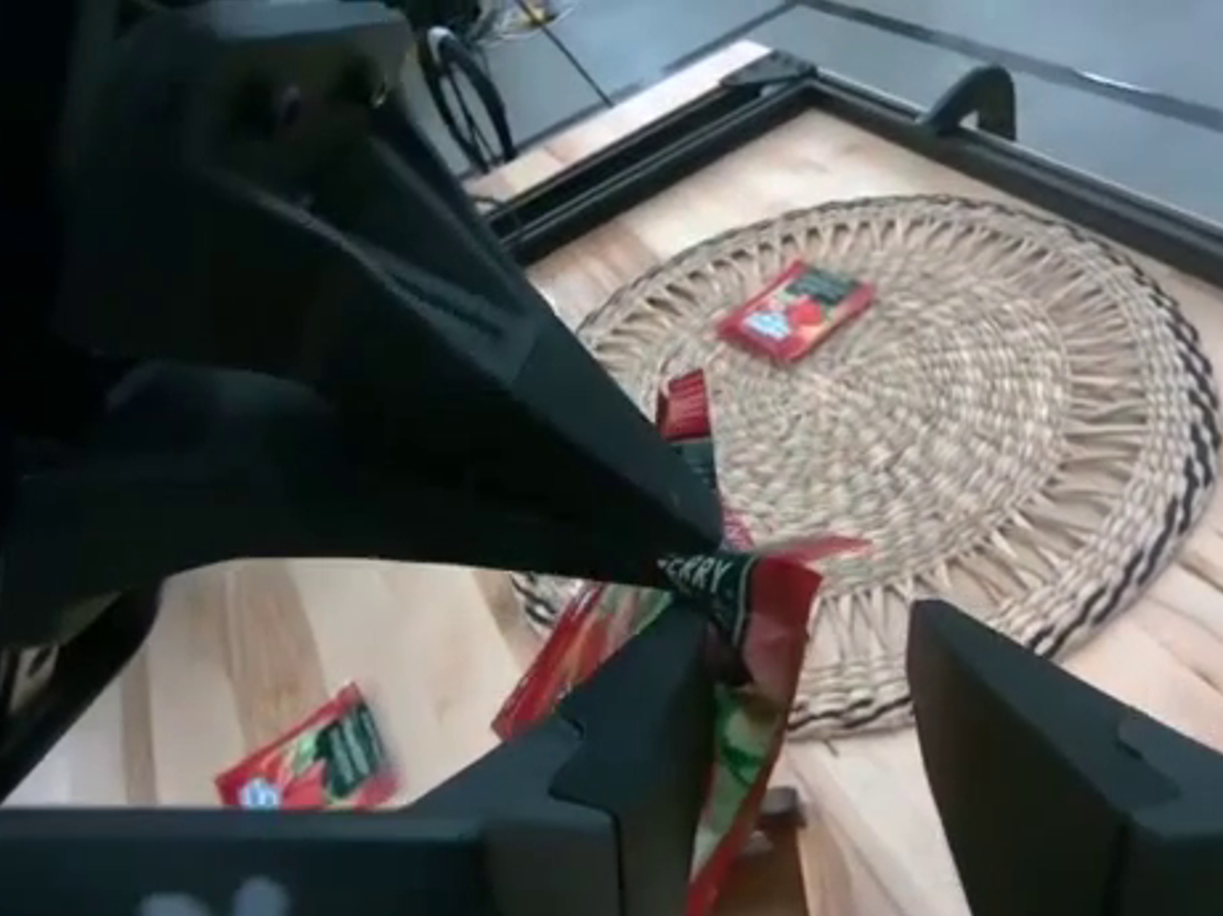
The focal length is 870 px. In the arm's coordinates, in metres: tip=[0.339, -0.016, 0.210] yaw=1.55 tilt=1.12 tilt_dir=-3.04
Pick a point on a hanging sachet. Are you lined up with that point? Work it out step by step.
Hanging sachet: pixel (738, 702)
Going straight down, the gripper lands: below the image
Error right in the image ≈ -0.007 m
Error up in the image ≈ -0.014 m (as if seen from straight overhead; perspective puts the point's pixel above the landing spot)
Image right, in the arm's axes = (cos(yaw), sin(yaw)) = (cos(1.55), sin(1.55)) = (0.021, 1.000)
Image up, in the arm's axes = (-sin(yaw), cos(yaw)) = (-1.000, 0.021)
Move = error right · image right + error up · image up = -0.007 · (0.021, 1.000) + (-0.014) · (-1.000, 0.021) = (0.014, -0.007) m
Target = tip + move = (0.339, -0.016) + (0.014, -0.007) = (0.353, -0.023) m
Length of the move = √(0.014² + (-0.007)²) = 0.016 m
Lined up (within 0.02 m)? 0.016 < 0.02, so yes
